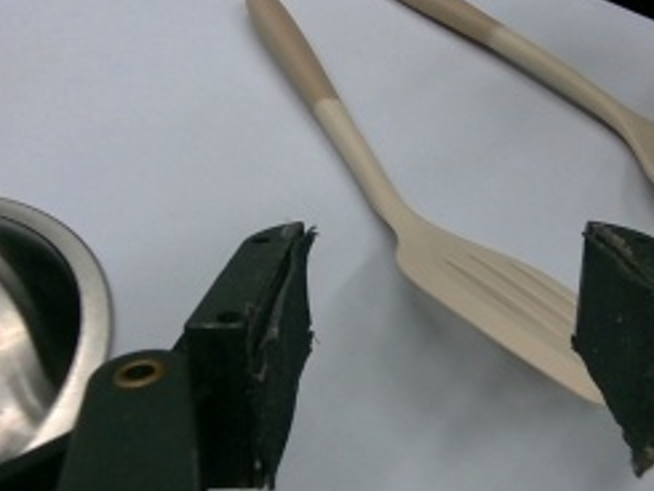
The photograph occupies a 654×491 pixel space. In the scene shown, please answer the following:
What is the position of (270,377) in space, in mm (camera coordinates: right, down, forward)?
(-7, 18, 79)

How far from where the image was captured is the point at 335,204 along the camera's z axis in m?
0.256

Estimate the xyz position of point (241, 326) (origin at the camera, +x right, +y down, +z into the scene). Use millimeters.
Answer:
(-10, 10, 73)

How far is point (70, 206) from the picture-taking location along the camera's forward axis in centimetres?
24.6

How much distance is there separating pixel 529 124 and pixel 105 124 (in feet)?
0.703

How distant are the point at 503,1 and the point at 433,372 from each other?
11.88 inches

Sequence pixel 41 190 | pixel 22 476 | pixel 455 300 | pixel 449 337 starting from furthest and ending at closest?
pixel 41 190 > pixel 449 337 > pixel 455 300 > pixel 22 476

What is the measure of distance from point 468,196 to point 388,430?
121 mm

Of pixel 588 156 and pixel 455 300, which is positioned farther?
pixel 588 156

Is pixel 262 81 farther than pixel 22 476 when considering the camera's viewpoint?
Yes

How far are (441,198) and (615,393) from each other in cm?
18.3

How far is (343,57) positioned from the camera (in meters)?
0.332

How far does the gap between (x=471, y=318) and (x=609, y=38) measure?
0.300 meters

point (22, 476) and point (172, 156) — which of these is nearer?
point (22, 476)

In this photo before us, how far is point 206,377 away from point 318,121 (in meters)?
0.226

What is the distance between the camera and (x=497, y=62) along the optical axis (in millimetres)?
342

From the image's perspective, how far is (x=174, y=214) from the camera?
247 millimetres

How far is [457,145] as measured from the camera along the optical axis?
289mm

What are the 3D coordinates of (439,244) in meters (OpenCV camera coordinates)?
(0.045, -0.001, 0.230)

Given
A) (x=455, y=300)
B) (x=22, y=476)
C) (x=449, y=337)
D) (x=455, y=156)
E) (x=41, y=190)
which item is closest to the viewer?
(x=22, y=476)

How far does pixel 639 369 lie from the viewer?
0.259 feet

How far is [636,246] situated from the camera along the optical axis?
0.087 metres

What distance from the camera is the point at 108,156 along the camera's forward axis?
10.48 inches
